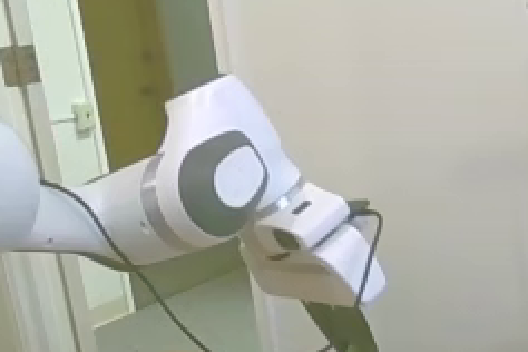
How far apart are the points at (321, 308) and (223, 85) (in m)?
0.26
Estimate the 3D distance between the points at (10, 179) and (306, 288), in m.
0.38
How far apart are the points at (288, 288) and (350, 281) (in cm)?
13.4
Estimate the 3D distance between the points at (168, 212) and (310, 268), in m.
0.18
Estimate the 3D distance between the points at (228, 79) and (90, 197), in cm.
17.0
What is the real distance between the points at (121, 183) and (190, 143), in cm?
7.9
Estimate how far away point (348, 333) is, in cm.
91.7
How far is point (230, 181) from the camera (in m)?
0.77
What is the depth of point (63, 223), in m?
0.77
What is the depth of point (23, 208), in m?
0.60
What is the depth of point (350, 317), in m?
0.91
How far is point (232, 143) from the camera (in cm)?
77.7
